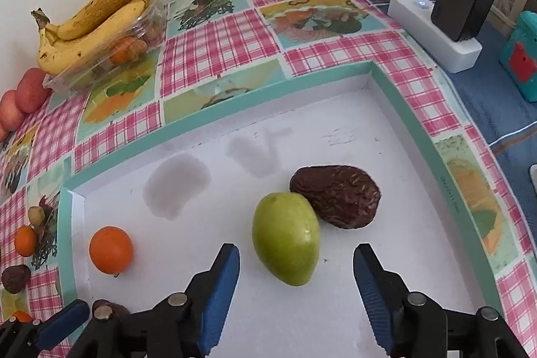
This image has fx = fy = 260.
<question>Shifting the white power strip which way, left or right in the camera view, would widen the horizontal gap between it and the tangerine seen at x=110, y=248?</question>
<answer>Right.</answer>
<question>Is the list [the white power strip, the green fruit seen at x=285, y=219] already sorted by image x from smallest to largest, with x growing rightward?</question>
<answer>No.</answer>
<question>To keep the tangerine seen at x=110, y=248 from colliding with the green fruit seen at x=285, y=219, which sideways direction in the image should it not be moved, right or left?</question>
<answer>Right.</answer>
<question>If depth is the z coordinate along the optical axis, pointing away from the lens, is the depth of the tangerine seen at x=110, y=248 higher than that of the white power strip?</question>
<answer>No.</answer>
